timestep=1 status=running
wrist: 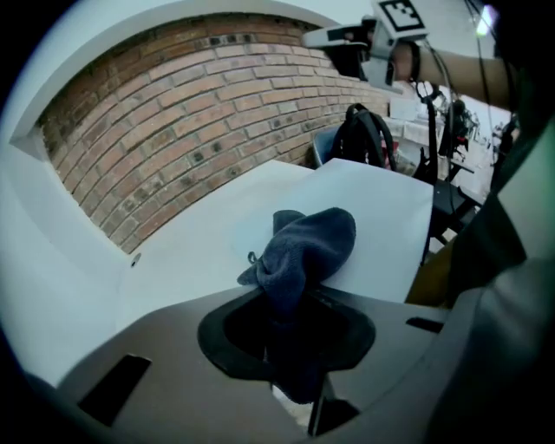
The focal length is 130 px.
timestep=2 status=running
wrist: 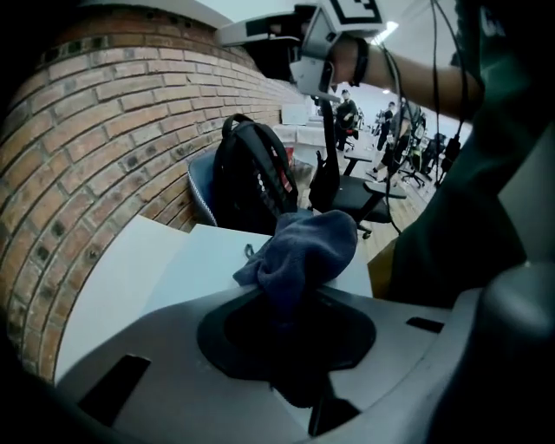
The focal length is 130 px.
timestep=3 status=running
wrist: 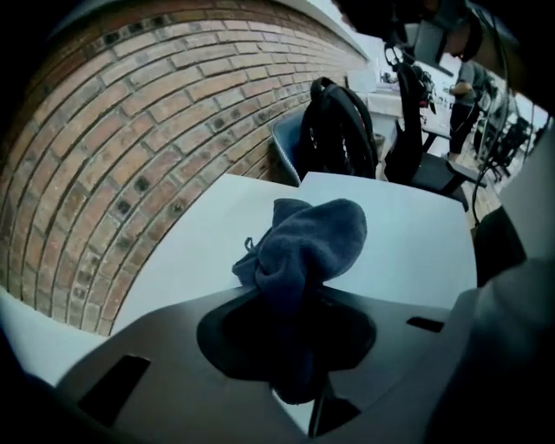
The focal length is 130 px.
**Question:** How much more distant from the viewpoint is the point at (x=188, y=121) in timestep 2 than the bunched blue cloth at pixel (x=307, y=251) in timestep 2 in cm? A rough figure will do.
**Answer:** Approximately 30 centimetres

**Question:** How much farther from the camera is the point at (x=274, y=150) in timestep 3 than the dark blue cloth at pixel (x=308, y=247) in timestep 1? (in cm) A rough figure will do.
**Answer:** 47 centimetres

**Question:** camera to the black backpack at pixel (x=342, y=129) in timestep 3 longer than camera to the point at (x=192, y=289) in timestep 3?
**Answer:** Yep

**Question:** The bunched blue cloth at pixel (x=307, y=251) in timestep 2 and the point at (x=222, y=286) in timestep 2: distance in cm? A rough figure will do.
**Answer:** Approximately 9 centimetres

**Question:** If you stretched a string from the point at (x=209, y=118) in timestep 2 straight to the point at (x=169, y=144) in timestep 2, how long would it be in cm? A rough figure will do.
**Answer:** Approximately 26 centimetres

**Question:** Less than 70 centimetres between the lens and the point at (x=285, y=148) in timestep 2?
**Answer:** Nope

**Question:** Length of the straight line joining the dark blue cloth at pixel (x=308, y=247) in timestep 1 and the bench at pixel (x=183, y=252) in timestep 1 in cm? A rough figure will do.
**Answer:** Approximately 36 centimetres

